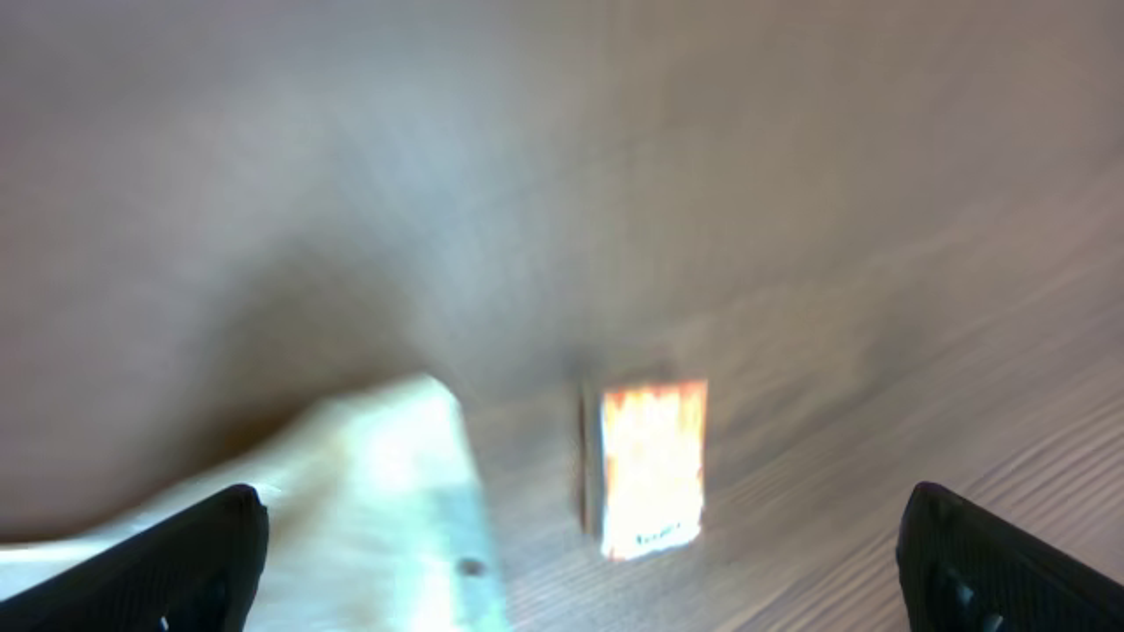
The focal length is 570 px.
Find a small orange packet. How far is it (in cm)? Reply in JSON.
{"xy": [645, 455], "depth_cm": 26.0}
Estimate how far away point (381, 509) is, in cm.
23.2
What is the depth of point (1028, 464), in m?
0.384
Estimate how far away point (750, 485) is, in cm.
31.4
